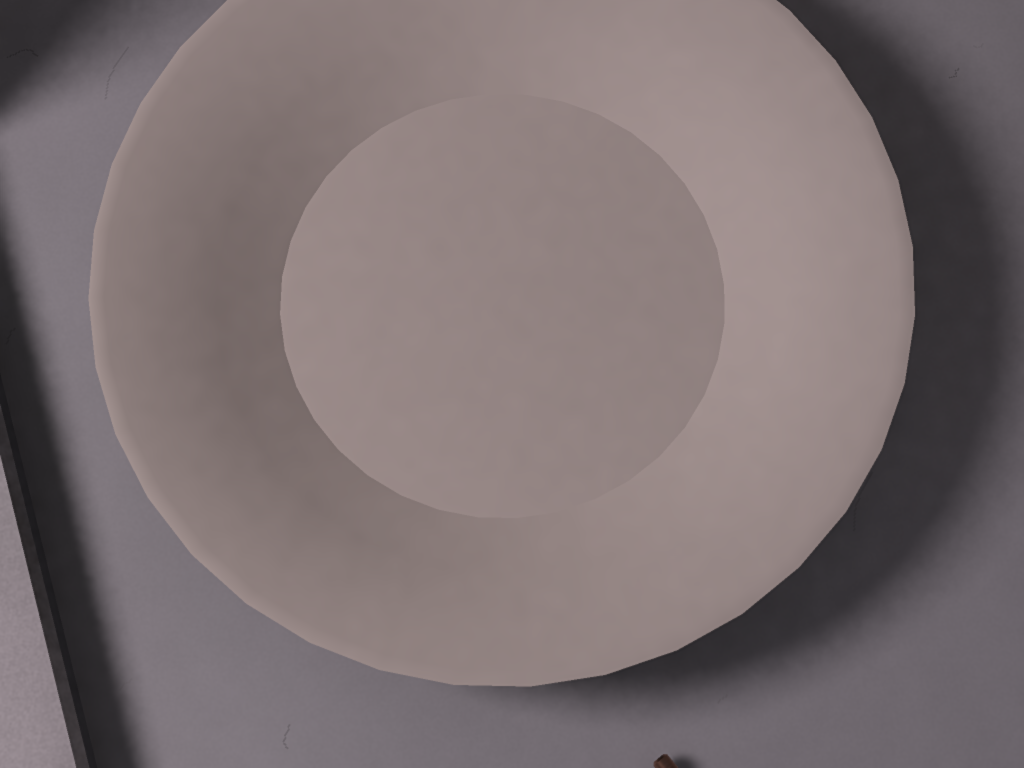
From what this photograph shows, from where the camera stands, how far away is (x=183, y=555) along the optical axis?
39.2cm

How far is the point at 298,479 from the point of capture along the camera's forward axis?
0.39m

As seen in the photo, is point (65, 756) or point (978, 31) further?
point (978, 31)

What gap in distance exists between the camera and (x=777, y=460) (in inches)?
15.07

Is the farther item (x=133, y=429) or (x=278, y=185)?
(x=278, y=185)

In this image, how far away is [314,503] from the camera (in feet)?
1.26

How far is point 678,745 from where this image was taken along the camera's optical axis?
1.255 ft

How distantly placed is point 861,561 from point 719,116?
0.10 metres

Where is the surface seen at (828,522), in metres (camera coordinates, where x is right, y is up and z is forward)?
(0.059, -0.026, 0.372)

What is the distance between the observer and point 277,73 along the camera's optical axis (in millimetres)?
404

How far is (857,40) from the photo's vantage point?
1.382 ft

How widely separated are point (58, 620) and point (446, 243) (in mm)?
108

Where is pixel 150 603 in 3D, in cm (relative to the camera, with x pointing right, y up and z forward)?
(-7.1, -4.3, 39.0)

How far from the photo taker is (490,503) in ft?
1.28

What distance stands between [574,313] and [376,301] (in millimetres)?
40
